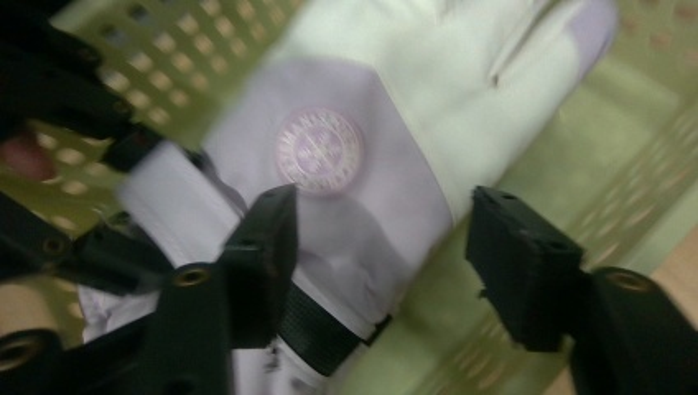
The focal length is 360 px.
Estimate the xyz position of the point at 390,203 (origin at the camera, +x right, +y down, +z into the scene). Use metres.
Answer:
(0.011, 0.002, 0.096)

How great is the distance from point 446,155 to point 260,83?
60mm

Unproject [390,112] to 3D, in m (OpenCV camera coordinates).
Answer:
(0.012, -0.023, 0.098)

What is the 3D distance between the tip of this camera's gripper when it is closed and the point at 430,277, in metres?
0.068

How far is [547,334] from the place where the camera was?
0.234ft

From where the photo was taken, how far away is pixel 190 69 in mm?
200

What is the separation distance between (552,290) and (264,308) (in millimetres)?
56

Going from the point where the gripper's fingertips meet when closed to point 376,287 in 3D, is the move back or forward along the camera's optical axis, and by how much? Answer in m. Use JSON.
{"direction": "back", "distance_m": 0.018}

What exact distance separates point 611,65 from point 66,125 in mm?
244

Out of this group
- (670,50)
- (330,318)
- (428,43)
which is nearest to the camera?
(330,318)

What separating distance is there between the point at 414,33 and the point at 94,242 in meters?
0.123

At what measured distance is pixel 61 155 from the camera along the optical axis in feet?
0.602

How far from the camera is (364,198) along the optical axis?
97mm

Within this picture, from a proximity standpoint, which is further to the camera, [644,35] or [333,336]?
[644,35]

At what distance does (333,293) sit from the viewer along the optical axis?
9.3 centimetres

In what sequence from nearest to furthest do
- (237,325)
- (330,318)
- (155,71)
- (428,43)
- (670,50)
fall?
(237,325) → (330,318) → (428,43) → (670,50) → (155,71)

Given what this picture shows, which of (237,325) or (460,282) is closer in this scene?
(237,325)

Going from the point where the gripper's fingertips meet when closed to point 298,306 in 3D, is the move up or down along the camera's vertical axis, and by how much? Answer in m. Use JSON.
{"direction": "down", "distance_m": 0.022}

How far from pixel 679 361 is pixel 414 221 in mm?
56

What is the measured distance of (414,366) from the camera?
15.5 centimetres

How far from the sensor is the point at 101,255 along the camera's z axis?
10.9cm

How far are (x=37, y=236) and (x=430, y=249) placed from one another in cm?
11.1

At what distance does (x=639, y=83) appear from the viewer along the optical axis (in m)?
0.175

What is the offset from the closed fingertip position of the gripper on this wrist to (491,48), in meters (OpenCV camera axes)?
(0.039, -0.056, 0.006)

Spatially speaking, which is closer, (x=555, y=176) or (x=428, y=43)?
(x=428, y=43)

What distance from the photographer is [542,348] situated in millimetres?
72

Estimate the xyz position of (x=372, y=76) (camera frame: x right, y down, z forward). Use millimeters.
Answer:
(7, -33, 99)
